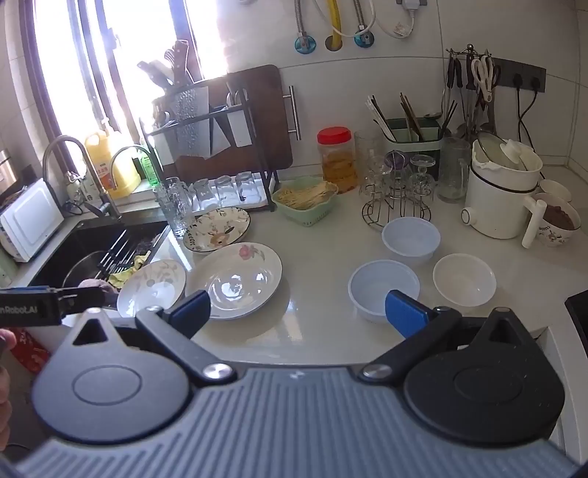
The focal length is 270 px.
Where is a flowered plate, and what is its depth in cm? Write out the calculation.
Position in the image: (219, 228)
Endpoints: (183, 242), (249, 215)
Size in pixels = √((249 - 183)² + (242 - 215)²) = 71 px
Real size ≈ 18.5 cm
Distance from the camera = focal length × real size / size in pixels = 270 × 18.5 / 71 = 70.4 cm
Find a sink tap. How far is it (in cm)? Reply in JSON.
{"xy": [109, 208], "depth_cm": 84.0}
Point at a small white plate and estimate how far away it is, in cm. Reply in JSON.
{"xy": [239, 276], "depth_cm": 54.3}
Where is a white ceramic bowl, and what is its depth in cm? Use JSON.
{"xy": [464, 279], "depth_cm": 42.5}
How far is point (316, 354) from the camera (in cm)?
38.3
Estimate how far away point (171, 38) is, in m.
0.660
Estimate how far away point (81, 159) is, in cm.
97.7
